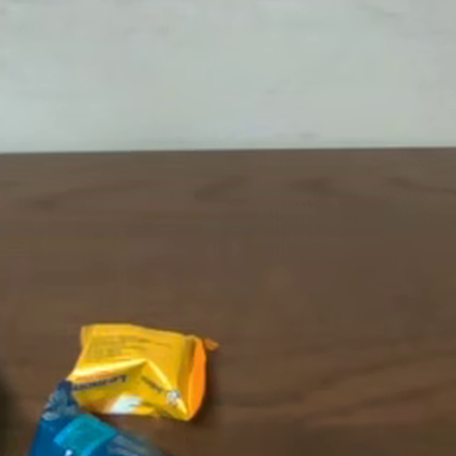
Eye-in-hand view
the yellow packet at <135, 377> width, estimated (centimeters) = 4.1
